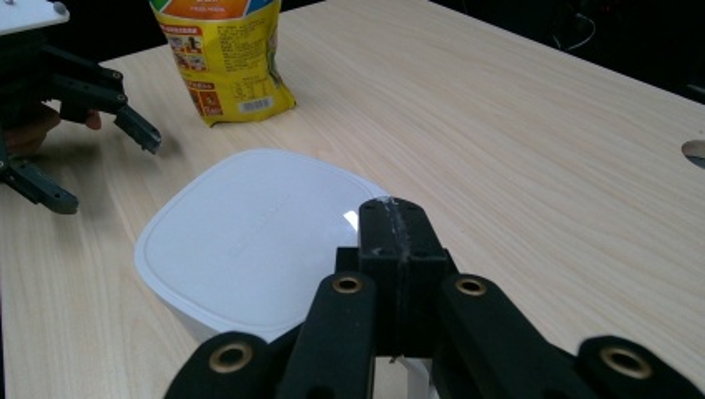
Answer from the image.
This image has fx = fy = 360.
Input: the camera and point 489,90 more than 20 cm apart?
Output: yes
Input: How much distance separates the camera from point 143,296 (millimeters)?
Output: It's 233 mm away.
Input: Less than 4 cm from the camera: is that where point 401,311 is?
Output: no
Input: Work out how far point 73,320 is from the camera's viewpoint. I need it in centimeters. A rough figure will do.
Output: Roughly 22 cm.
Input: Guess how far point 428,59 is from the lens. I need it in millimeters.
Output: 447 mm, roughly.
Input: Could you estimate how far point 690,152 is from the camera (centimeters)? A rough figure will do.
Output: The camera is 32 cm from point 690,152.
